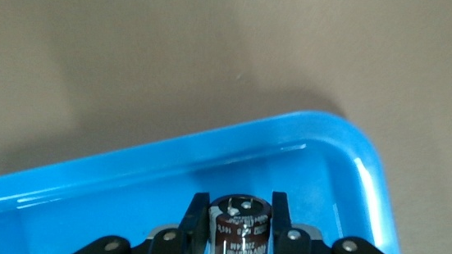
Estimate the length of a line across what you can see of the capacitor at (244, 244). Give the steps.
Real span ≈ 2.5 cm
Endpoints: (210, 244), (267, 245)
Span in the image = √((267 − 210)² + (245 − 244)²) = 57 px
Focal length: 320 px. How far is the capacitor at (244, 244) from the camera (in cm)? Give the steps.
Distance = focal length × real span / span in the image = 320 × 2.5 / 57 = 14.0 cm
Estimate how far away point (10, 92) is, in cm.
19.2
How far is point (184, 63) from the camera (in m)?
0.184
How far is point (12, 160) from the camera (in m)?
0.195
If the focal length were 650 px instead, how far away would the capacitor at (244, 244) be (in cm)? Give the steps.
Distance = focal length × real span / span in the image = 650 × 2.5 / 57 = 28.5 cm
